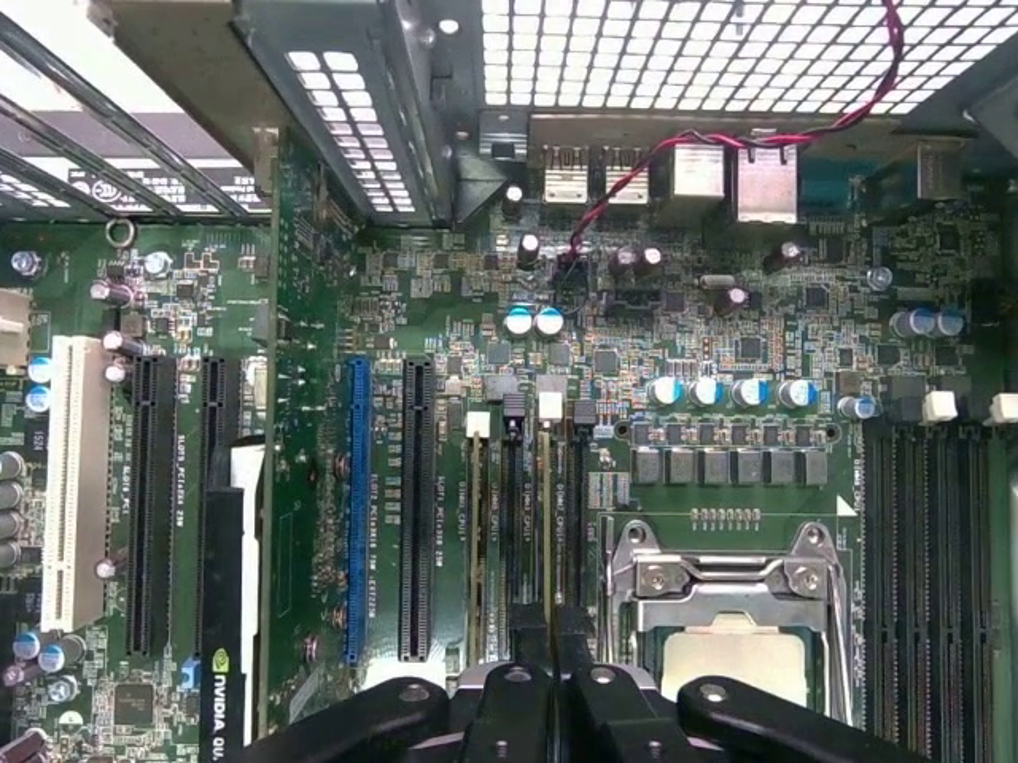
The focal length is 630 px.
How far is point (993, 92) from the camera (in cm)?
14.9
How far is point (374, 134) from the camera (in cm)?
13.4
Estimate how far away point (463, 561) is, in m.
0.20
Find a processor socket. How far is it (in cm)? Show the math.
Position in the image: (724, 638)
Edge pixels: (608, 620), (847, 622)
Span in pixels = sqrt((847 - 608)**2 + (622 - 620)**2) = 239 px
Actual span ~ 7.5 cm
Depth = focal length * actual span / span in pixels = 630 * 7.5 / 239 = 19.8 cm
